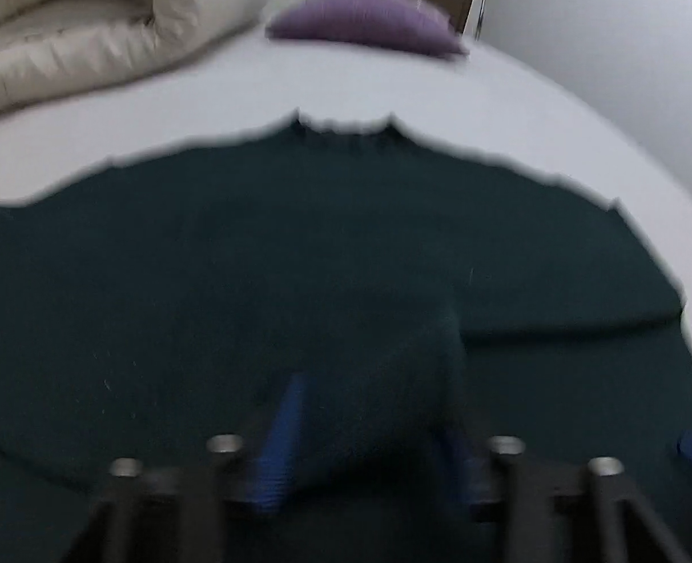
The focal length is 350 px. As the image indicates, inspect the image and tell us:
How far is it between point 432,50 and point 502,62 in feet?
1.069

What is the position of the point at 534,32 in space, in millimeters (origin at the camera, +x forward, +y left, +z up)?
(1413, -1035, 1408)

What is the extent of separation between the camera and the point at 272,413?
0.099 metres

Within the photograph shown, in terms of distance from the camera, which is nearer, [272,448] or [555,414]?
[272,448]

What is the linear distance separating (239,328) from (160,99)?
0.364 meters

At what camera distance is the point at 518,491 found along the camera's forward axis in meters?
0.060

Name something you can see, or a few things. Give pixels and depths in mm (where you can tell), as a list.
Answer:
- rolled cream duvet [77, 22]
- white bed [506, 96]: 528 mm
- dark green knit sweater [226, 279]: 180 mm
- purple cushion [369, 22]: 590 mm

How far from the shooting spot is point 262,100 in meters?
0.364

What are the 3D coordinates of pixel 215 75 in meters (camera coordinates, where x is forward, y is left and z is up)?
(0.419, 0.189, 0.291)

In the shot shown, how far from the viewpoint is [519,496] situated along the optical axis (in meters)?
0.058

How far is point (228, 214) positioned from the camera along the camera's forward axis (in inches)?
8.50

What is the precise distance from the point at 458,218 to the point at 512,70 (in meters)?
0.797

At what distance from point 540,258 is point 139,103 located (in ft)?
1.519

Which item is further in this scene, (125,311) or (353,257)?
(353,257)

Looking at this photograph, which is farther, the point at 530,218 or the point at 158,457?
the point at 530,218

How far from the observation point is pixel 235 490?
0.224 ft

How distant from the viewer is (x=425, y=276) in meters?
0.195

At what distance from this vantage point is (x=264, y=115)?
1.102ft
